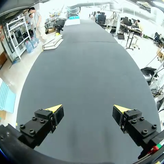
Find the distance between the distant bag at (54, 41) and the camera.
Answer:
roughly 49.1 centimeters
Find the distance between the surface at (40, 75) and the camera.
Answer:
roughly 35.7 centimeters
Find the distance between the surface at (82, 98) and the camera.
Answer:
roughly 26.7 centimeters
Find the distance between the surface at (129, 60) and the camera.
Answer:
roughly 38.3 centimeters
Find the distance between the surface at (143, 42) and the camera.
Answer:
roughly 241.1 centimeters
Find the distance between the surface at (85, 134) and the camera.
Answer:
roughly 19.2 centimeters
